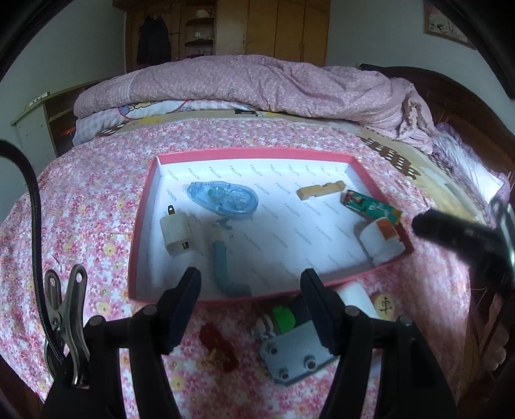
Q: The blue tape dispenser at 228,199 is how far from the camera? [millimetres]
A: 203 millimetres.
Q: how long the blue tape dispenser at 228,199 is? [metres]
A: 0.078 metres.
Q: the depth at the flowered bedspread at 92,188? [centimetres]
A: 21.8 centimetres.
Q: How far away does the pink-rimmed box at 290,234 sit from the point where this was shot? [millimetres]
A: 200 millimetres.
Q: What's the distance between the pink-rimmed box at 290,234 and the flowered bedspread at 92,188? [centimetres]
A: 27.9 centimetres.
